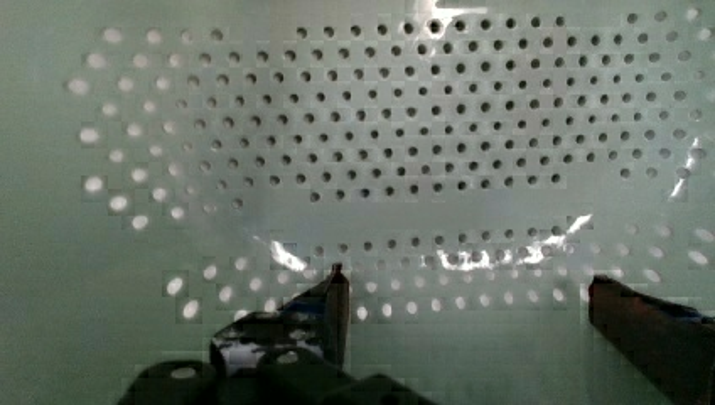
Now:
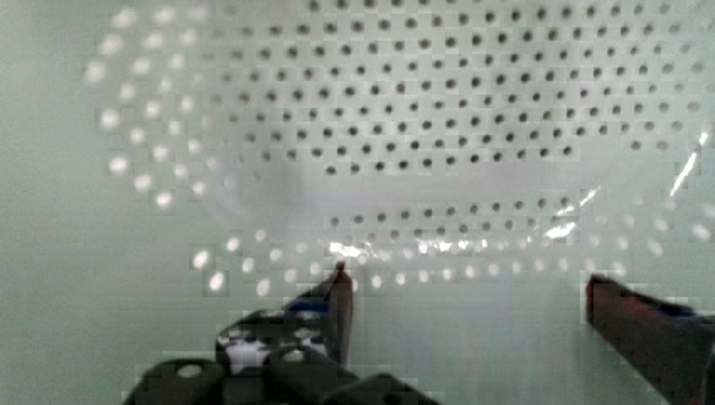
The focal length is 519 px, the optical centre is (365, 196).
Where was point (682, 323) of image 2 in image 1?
on the gripper
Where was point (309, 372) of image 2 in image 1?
on the gripper
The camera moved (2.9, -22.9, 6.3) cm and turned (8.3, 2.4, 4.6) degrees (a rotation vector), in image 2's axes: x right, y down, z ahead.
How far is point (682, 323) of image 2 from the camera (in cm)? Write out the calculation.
Same point in image 1: it moves with the camera, so can't triangulate
Depth by eye ~ 12.5 cm
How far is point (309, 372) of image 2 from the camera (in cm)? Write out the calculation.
Same point in image 1: it moves with the camera, so can't triangulate
Depth by eye ~ 9.8 cm
